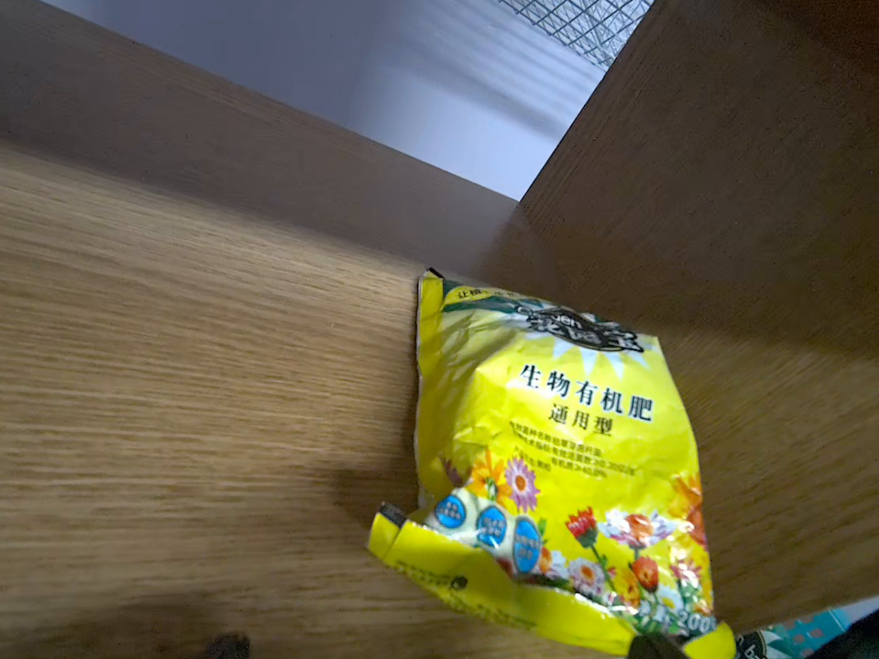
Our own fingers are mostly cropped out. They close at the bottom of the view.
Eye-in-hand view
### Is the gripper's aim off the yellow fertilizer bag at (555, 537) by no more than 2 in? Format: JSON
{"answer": true}

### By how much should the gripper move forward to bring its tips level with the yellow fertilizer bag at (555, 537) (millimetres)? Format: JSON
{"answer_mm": 26}

